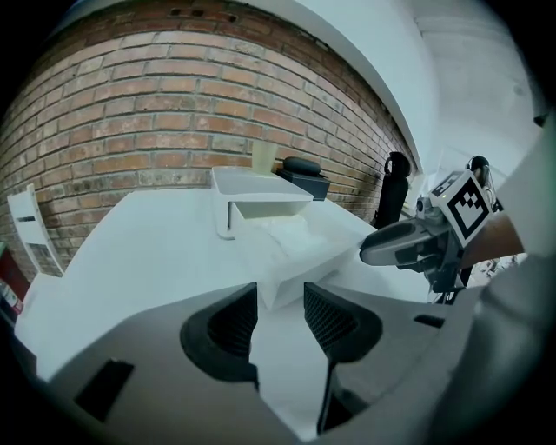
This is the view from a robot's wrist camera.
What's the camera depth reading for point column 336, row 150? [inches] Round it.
24 inches

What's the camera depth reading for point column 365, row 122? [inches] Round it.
23 inches

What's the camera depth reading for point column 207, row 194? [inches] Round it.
15 inches

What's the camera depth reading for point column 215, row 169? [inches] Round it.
13 inches

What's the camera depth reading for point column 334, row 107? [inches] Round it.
18 inches

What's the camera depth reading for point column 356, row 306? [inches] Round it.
2 inches

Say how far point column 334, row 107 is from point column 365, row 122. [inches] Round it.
11 inches

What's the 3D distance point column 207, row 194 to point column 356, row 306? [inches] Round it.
17 inches

